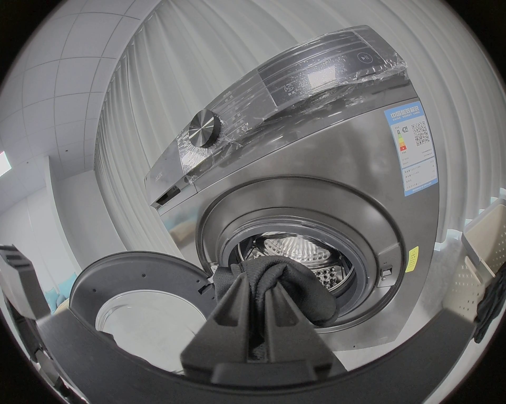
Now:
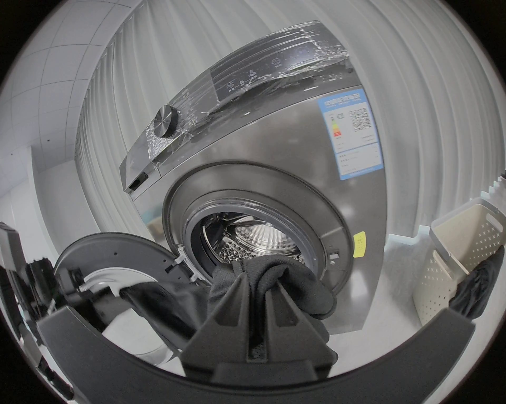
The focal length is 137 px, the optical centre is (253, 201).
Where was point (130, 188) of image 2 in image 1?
[158, 202]
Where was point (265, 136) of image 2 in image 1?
[331, 148]
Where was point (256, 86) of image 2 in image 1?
[321, 91]
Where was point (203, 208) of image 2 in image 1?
[248, 228]
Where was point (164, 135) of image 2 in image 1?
[204, 144]
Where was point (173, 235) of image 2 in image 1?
[205, 252]
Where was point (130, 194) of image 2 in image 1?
[157, 209]
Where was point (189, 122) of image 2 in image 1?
[238, 130]
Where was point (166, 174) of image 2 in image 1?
[204, 189]
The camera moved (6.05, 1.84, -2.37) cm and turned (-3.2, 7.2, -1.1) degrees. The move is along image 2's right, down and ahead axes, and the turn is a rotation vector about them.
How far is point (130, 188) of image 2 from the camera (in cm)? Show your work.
In image 1: (158, 202)
Lens distortion: too large to triangulate
Depth ≈ 31.4 cm
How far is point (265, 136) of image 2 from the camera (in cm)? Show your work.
In image 1: (331, 148)
Lens distortion: too large to triangulate
Depth ≈ 17.5 cm
